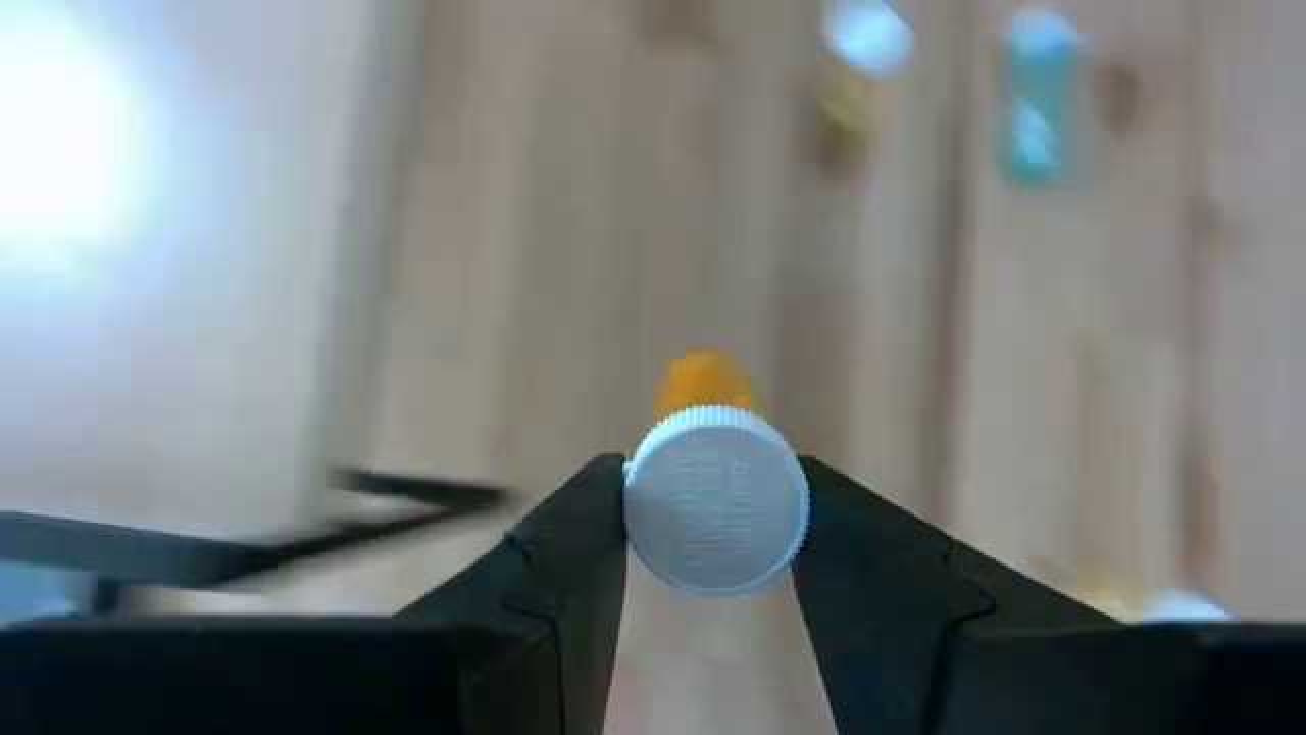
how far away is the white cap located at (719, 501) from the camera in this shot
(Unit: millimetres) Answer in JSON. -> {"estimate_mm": 89}
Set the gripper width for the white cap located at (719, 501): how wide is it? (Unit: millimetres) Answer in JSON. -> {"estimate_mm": 25}
